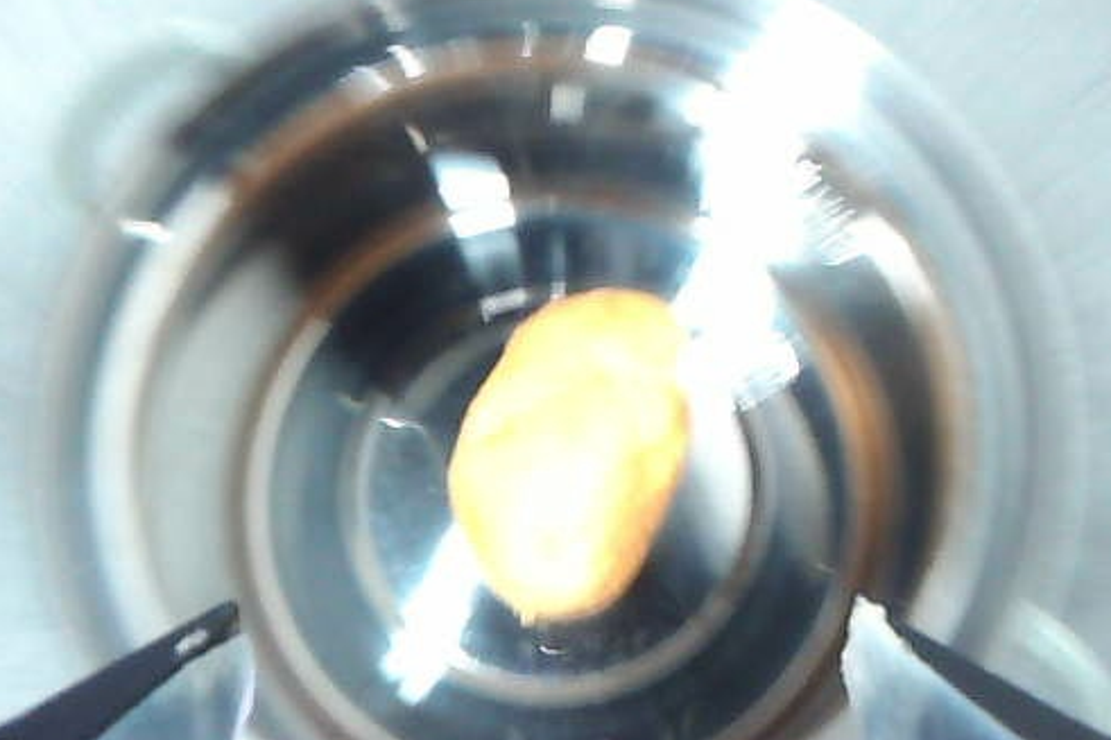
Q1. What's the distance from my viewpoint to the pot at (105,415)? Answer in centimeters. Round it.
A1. 25

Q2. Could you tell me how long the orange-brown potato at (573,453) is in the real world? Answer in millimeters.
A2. 92

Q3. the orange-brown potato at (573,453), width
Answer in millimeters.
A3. 59

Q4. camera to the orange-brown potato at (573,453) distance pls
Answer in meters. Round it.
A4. 0.26

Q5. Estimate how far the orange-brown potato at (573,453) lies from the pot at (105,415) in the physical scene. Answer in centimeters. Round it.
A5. 12

